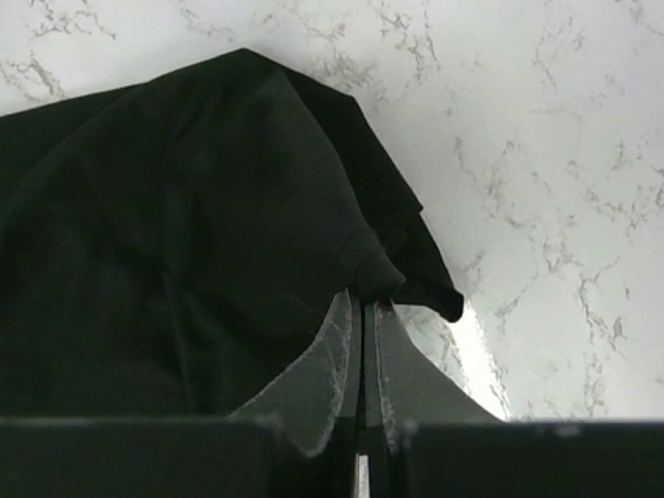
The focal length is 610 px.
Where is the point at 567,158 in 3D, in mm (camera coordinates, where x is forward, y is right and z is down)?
(361, 143, -55)

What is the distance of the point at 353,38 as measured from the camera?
1.236 ft

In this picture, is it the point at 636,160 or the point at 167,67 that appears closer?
the point at 636,160

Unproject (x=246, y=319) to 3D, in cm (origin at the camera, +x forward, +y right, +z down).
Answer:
(35.3, -4.8, 4.0)

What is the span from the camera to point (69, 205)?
372mm

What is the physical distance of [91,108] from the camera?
38.5 centimetres

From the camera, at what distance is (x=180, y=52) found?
1.273 feet

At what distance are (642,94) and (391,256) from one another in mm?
185

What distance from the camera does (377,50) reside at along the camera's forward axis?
0.375m

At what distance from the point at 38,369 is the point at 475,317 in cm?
25.9

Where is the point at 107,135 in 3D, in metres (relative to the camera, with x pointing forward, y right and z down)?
(0.371, -0.134, -0.068)

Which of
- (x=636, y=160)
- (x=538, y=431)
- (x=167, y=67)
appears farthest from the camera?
(x=167, y=67)

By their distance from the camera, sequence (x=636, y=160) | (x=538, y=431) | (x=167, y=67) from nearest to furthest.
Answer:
(x=538, y=431) → (x=636, y=160) → (x=167, y=67)

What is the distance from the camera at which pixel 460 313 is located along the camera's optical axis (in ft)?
1.186

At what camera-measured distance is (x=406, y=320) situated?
367 mm

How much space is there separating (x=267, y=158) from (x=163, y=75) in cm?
9.4

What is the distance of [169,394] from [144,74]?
0.198 m

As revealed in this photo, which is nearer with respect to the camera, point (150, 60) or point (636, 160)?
point (636, 160)

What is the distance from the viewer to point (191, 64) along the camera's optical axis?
37.8 centimetres

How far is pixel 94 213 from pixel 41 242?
0.118 feet

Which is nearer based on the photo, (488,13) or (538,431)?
(538,431)

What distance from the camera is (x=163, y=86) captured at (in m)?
0.371

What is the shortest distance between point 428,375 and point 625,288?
0.306 metres
